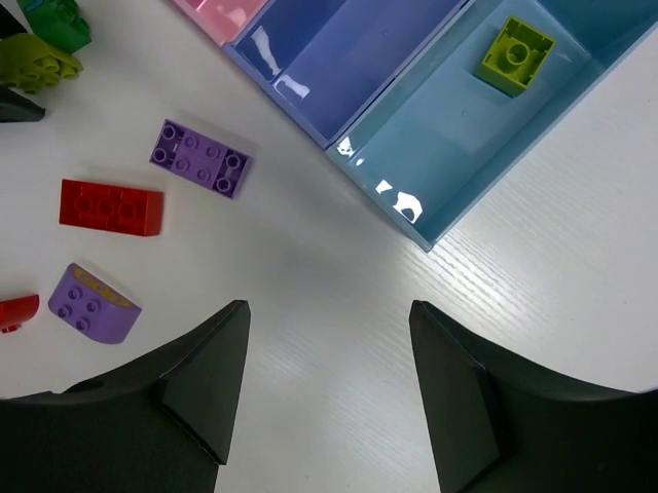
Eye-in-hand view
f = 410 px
- Suppose the purple brick at (83, 300) stays put and the gripper edges right from the camera's view. Does the gap between them shrink?
- no
- Would nudging the yellow-green lego at (33, 66) a little to the left in the camera's view make the gap between the yellow-green lego at (33, 66) and the gripper larger or smaller?
- larger
